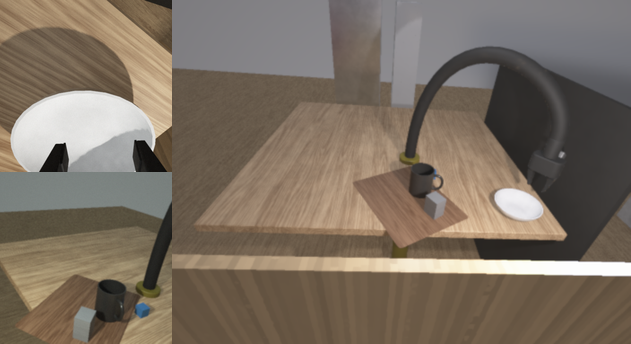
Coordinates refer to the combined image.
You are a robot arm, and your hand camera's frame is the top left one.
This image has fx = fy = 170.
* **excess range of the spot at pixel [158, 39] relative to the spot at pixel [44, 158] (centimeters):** 74.9
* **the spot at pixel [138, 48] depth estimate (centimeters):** 17.0
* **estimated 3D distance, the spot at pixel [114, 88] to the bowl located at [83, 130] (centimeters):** 7.1
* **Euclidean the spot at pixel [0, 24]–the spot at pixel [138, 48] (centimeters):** 13.2
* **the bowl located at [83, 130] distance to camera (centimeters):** 22.3
